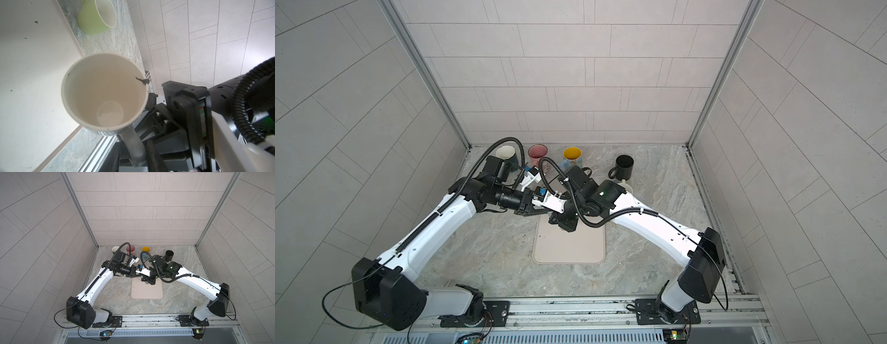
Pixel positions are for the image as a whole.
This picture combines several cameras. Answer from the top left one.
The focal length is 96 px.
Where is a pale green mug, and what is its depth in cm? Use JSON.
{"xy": [92, 19], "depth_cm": 26.7}
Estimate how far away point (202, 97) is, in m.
0.08
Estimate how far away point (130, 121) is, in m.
0.08
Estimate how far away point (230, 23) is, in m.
0.48
